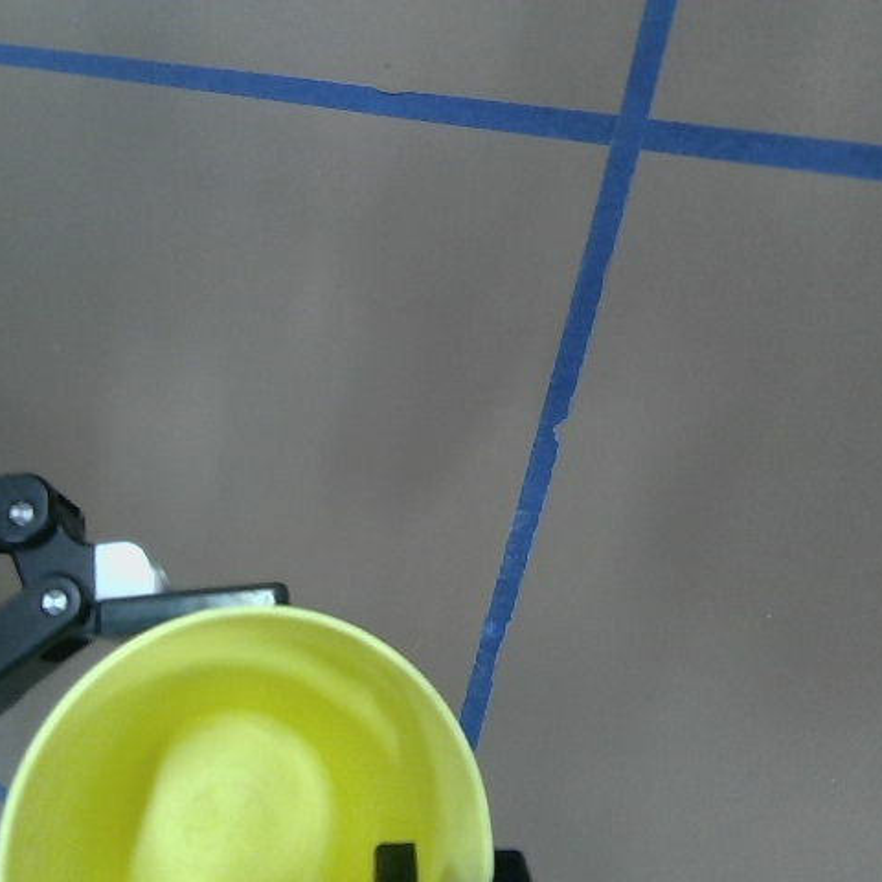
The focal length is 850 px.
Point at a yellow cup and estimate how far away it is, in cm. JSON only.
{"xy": [243, 745], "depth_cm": 17.9}
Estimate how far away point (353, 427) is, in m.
0.347
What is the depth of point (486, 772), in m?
0.332
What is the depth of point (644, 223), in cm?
28.4
